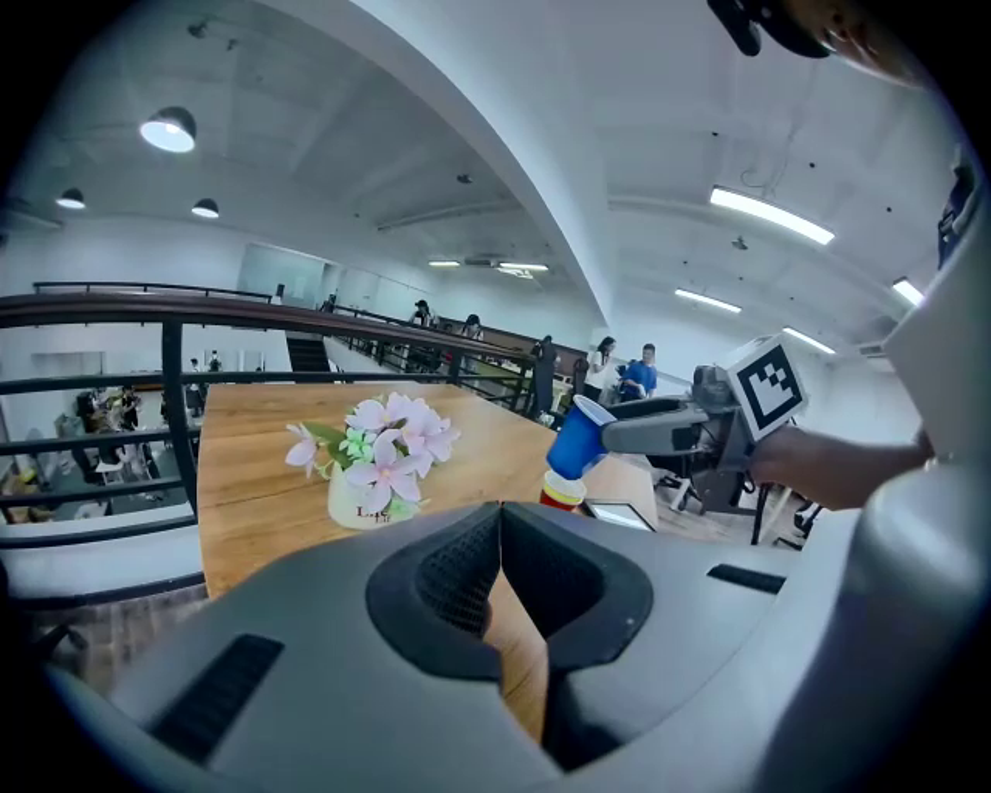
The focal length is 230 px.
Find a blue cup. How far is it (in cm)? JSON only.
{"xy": [576, 449], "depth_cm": 22.4}
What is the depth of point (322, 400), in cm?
58.3
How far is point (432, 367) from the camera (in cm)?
352.5
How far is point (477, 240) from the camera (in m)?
4.852
